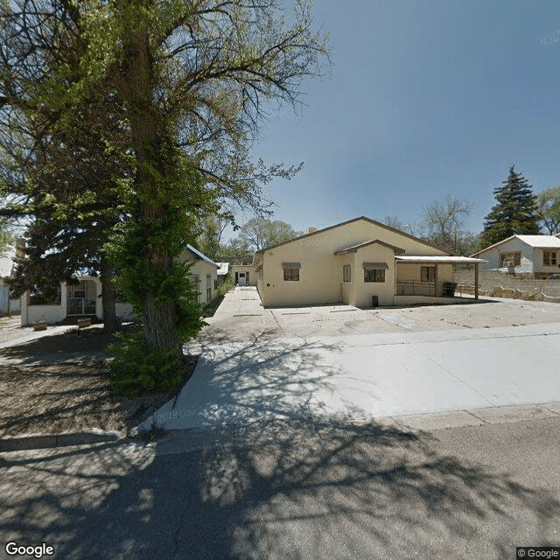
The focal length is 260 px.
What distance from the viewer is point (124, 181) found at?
547 cm

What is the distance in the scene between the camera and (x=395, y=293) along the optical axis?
51.3ft

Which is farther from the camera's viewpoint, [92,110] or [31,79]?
[92,110]

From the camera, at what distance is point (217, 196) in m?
5.90

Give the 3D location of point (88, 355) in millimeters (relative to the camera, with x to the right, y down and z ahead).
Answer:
(-5332, 2111, 7281)

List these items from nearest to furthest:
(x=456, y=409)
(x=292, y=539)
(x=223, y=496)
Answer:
(x=292, y=539), (x=223, y=496), (x=456, y=409)

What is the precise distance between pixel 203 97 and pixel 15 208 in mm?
5595

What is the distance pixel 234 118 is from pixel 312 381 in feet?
22.1

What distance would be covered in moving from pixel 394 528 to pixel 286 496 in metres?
0.90

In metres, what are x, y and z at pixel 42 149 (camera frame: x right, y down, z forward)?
(-4.75, -2.61, 5.22)

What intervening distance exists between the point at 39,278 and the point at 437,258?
809 inches

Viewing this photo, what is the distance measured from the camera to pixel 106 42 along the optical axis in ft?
12.6

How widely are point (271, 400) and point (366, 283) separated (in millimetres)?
12399

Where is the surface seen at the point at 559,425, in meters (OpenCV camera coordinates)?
(3.63, 1.89, 3.39)

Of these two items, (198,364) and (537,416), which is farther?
(198,364)

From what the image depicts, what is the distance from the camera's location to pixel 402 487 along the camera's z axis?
2439 mm

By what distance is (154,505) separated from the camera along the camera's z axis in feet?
7.72

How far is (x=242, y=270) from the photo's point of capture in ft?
149

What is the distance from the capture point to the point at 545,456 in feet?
9.21

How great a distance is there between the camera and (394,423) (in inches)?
140

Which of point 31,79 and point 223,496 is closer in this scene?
point 223,496

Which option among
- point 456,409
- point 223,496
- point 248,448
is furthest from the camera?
point 456,409

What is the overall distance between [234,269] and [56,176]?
129ft
